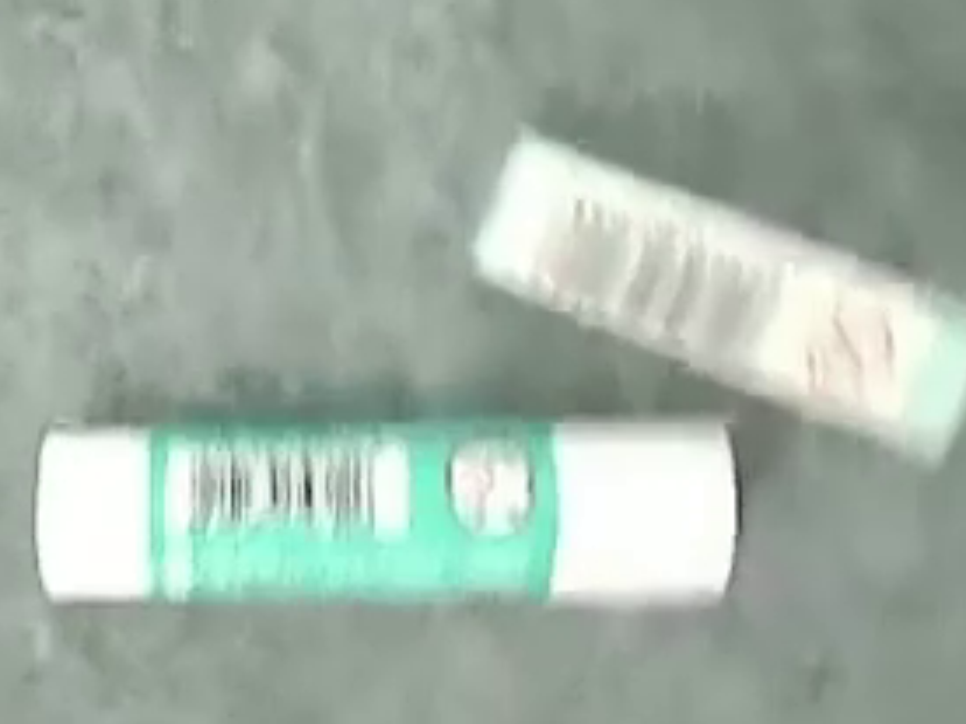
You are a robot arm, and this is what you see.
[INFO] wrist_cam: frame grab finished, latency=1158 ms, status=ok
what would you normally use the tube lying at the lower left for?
sticking paper together
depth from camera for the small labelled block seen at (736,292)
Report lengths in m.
approximately 0.18 m
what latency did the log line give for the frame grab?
1158 ms
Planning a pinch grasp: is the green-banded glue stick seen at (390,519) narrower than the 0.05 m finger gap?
yes
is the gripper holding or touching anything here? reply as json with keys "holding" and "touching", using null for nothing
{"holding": null, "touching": null}
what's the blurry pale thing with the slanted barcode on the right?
a small whitish block, maybe an eraser
